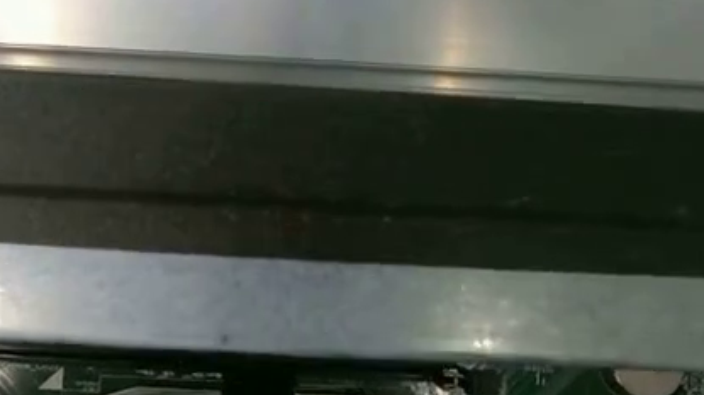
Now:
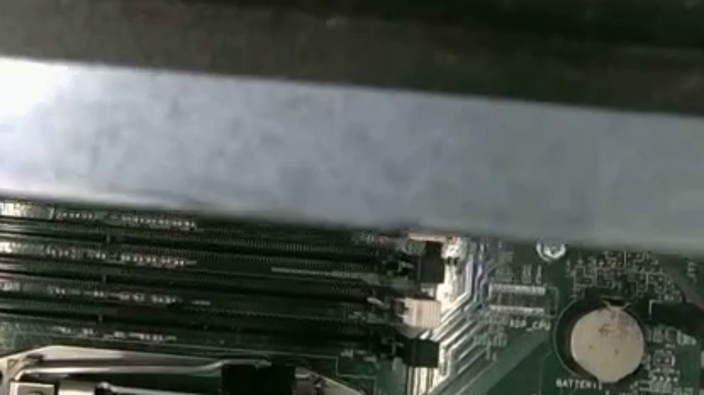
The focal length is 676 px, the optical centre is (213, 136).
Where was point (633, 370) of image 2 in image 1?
[673, 391]
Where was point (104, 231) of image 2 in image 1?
hidden
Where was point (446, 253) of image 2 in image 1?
hidden
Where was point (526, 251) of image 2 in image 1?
hidden
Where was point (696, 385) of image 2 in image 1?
out of view
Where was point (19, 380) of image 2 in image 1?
out of view
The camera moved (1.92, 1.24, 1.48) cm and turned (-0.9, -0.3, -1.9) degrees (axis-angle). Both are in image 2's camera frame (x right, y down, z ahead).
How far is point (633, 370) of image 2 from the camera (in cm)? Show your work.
In image 1: (673, 391)
Lens distortion: too large to triangulate
Depth ≈ 17.5 cm
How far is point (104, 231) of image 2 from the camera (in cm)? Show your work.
In image 1: hidden, so can't triangulate
Depth ≈ 17.5 cm
